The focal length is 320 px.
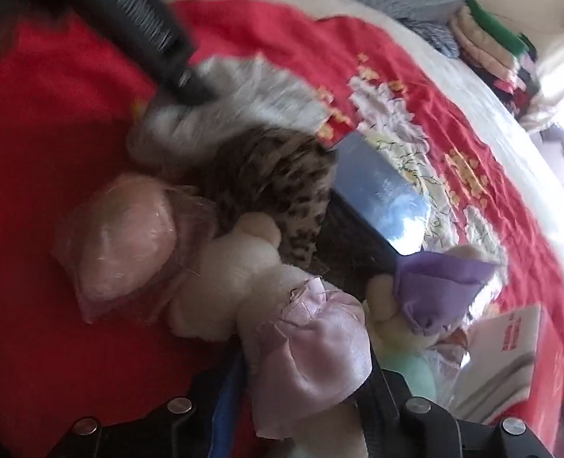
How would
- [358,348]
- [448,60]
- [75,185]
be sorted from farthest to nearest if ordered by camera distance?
[448,60]
[75,185]
[358,348]

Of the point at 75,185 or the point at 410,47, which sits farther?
the point at 410,47

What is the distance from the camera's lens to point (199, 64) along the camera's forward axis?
16.5cm

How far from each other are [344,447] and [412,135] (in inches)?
15.24

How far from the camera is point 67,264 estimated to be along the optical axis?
11.0 cm

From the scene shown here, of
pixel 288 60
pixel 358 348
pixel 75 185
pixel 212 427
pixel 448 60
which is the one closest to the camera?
pixel 212 427

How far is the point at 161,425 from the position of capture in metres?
0.066

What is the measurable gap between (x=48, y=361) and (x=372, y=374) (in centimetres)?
12.6

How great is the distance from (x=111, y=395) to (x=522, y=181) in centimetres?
91.8

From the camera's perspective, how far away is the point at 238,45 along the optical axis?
295 millimetres

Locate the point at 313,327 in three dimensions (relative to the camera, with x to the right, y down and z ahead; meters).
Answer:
(0.009, 0.030, 0.094)

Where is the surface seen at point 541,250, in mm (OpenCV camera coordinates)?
(467, 26, 447)

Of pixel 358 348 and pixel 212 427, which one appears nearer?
pixel 212 427

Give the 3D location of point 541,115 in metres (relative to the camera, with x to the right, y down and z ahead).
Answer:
(1.910, -0.925, 1.737)

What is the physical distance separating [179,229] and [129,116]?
113 millimetres

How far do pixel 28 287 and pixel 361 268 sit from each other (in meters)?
0.160

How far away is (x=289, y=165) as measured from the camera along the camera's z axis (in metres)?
0.123

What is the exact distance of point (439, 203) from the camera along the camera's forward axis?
327 millimetres

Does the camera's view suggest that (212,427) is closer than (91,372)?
Yes

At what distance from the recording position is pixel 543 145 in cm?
199.0

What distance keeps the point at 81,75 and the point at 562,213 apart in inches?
56.59

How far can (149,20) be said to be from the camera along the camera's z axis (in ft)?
0.271

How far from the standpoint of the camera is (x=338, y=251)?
6.19 inches
